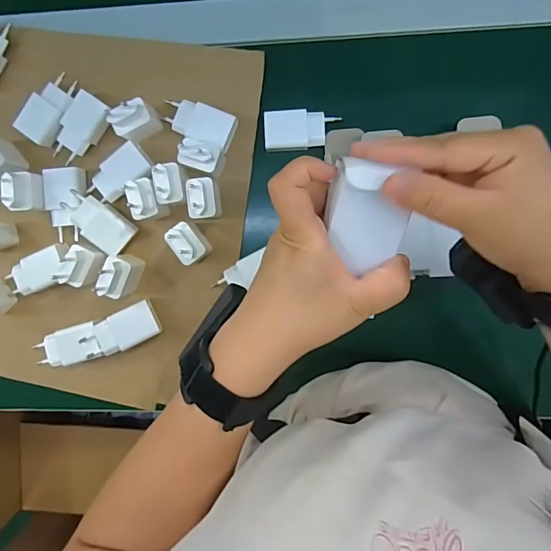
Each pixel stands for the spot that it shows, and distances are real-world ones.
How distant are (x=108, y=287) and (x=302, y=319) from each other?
9.70 inches

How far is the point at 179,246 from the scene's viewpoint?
0.407 meters

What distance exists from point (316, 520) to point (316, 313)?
3.81 inches

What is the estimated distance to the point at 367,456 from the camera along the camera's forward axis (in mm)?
249

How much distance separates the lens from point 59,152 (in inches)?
17.76

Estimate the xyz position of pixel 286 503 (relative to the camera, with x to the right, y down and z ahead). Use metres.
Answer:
(0.004, 0.101, 0.210)

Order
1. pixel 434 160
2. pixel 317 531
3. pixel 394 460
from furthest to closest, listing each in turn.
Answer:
pixel 394 460 → pixel 434 160 → pixel 317 531

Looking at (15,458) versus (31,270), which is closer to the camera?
(31,270)

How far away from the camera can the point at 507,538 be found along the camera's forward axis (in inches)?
7.33

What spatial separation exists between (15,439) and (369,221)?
0.967 metres

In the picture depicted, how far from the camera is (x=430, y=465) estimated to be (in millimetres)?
239

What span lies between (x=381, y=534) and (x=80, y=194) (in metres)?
0.401

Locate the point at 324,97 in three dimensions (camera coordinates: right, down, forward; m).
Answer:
(0.054, -0.198, 0.460)

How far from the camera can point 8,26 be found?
1.440 feet

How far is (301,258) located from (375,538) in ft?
0.431

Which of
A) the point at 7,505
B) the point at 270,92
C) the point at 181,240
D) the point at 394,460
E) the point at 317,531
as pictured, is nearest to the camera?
the point at 317,531

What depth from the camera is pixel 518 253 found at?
22.2 cm

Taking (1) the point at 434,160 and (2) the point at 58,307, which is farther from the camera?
(2) the point at 58,307

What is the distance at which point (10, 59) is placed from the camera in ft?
1.486

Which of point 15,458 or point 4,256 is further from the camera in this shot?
point 15,458

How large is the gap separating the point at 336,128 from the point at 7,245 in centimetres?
37.4

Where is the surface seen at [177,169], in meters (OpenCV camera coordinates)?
(-0.098, -0.107, 0.419)

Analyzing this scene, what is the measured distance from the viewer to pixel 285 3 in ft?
1.421
